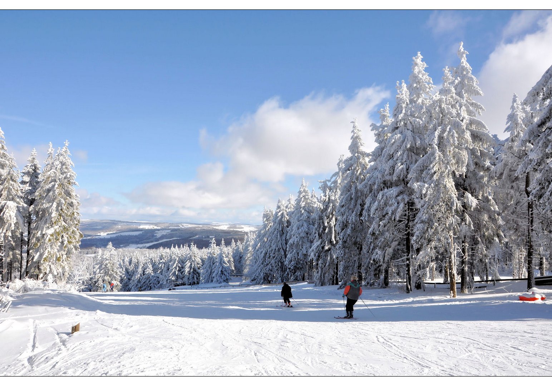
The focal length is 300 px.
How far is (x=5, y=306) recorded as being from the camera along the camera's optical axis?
43.9 feet

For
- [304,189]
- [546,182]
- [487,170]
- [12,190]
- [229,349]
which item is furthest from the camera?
[304,189]

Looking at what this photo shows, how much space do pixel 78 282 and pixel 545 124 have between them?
35.9 m

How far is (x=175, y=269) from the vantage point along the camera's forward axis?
67.2 m

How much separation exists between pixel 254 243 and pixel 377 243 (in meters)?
41.2

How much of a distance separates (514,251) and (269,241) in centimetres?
2831

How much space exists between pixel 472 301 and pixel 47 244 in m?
32.2

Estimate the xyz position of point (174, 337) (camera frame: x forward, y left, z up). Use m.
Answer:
(8.84, 3.00, -4.26)

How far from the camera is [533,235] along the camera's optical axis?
18.3m

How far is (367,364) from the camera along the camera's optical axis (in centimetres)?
617

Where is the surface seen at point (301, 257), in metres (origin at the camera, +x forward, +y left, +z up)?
(39.00, -3.28, -8.40)

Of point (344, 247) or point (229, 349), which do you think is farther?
point (344, 247)

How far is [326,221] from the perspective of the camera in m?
30.4

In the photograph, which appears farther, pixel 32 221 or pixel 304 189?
pixel 304 189

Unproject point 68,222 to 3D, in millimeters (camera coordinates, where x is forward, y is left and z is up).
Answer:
(28953, 20082, -2884)

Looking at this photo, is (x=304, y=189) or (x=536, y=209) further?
(x=304, y=189)

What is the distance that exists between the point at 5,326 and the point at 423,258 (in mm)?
19120

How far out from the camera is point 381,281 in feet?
75.6

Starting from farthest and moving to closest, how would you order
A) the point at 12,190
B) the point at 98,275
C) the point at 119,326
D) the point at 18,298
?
the point at 98,275
the point at 12,190
the point at 18,298
the point at 119,326

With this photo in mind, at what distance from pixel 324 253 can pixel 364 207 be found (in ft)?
30.2

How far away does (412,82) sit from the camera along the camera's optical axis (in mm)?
21016

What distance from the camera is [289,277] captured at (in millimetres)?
41812

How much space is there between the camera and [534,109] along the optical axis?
730 inches
